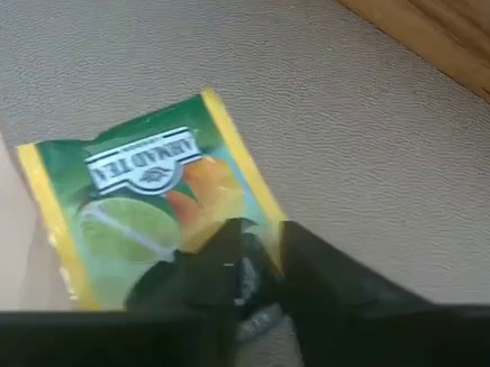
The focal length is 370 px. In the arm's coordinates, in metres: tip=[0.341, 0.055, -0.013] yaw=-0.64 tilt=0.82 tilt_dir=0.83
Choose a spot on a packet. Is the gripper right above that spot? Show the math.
Packet: at (139, 189)
Spot straight below the gripper: (265, 235)
Offset right in the picture ~ -0.037 m
Offset up in the picture ~ 0.009 m
Picture right, in the arm's axes = (cos(yaw), sin(yaw)) = (cos(-0.64), sin(-0.64)) = (0.802, -0.597)
Picture up, in the arm's axes = (-sin(yaw), cos(yaw)) = (0.597, 0.802)
Move = offset right * picture right + offset up * picture up = -0.037 * (0.802, -0.597) + 0.009 * (0.597, 0.802) = (-0.024, 0.029) m
New position = tip + move = (0.341, 0.055) + (-0.024, 0.029) = (0.317, 0.084) m
Distance to move = sqrt((-0.024)**2 + 0.029**2) = 0.038 m
Lined up (within 0.02 m)? 0.038 >= 0.02, so no
